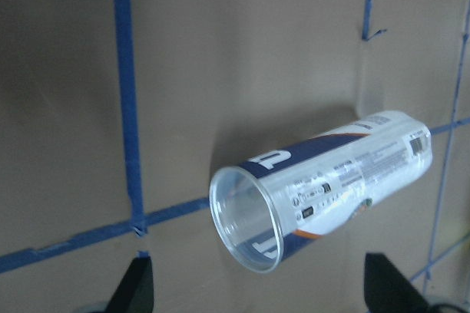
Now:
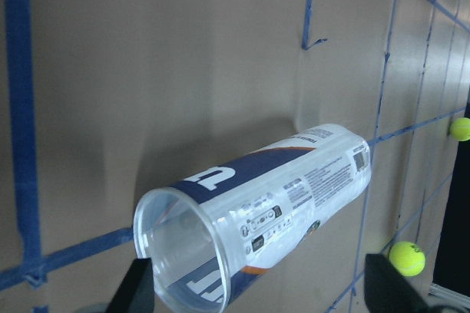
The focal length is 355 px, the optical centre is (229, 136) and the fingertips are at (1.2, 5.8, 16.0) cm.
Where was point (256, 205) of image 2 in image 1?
[307, 182]
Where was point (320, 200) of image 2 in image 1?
[371, 181]
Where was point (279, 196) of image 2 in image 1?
[329, 175]
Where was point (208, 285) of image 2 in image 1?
[270, 247]
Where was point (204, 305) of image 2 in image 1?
[263, 260]
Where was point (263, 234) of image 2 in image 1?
[312, 206]
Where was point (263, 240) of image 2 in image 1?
[312, 210]
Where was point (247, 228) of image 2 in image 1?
[298, 200]
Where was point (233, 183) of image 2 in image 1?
[288, 164]
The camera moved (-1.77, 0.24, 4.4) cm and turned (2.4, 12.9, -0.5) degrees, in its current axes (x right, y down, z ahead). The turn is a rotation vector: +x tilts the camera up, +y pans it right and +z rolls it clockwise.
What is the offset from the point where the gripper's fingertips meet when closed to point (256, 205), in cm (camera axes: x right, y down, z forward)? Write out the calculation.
In image 1: (307, 182)
Lens distortion: small
Without the rotation = (307, 182) rotated by (-2.4, -12.9, 0.5) degrees = (226, 196)
Disparity in x = 226 - 256 = -30 px
Pixels from centre = 226 - 229 = -3 px
Depth = (focal length * move right - pixels from centre * move ahead) / disparity = (355 * (-1.77) - (-3) * 4.4) / (-30) = (-628.35 - (-13.2)) / (-30) = -615.15 / (-30) = 20.5 cm
Right of the camera = (x - centre x) * depth / focal length = (256 - 229) * 20.5 / 355 = 1.6 cm
Down from the camera = (y - centre y) * depth / focal length = (205 - 136) * 20.5 / 355 = 4.0 cm
From the fingertips = (right, down, depth) - fingertips = (1.6, 4.0, 20.5) - (1.2, 5.8, 16.0) = (0.4, -1.8, 4.5) cm
If I closed now, would that point be between the fingertips? no
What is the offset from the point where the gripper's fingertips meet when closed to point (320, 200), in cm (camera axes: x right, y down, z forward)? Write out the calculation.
In image 1: (371, 181)
Lens distortion: small
Without the rotation = (371, 181) rotated by (-2.4, -12.9, 0.5) degrees = (285, 194)
Disparity in x = 285 - 320 = -35 px
Pixels from centre = 285 - 229 = 56 px
Depth = (focal length * move right - pixels from centre * move ahead) / disparity = (355 * (-1.77) - 56 * 4.4) / (-35) = (-628.35 - 246.4) / (-35) = -874.75 / (-35) = 25.0 cm
Right of the camera = (x - centre x) * depth / focal length = (320 - 229) * 25.0 / 355 = 6.4 cm
Down from the camera = (y - centre y) * depth / focal length = (200 - 136) * 25.0 / 355 = 4.5 cm
From the fingertips = (right, down, depth) - fingertips = (6.4, 4.5, 25.0) - (1.2, 5.8, 16.0) = (5.2, -1.3, 9.0) cm
If I closed now, would that point be between the fingertips? no
